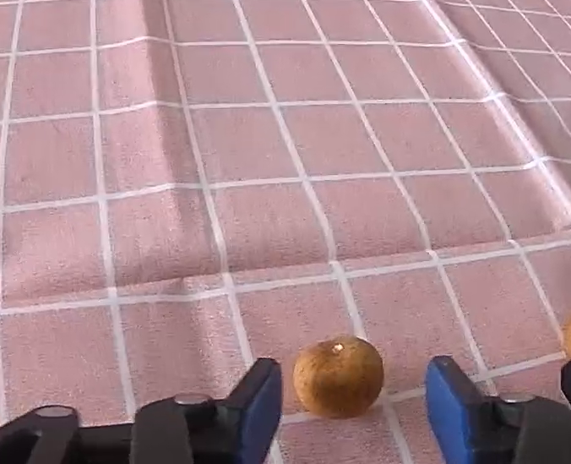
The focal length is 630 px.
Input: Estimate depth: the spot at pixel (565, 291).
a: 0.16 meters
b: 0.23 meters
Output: b: 0.23 meters
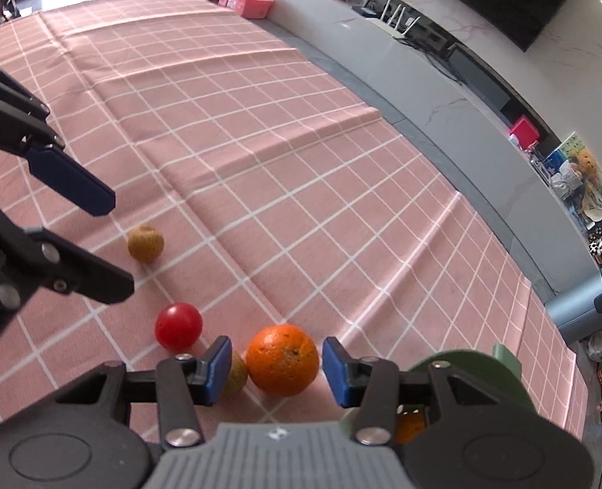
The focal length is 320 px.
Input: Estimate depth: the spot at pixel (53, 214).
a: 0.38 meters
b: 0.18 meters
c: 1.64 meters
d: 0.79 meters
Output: b: 0.18 meters
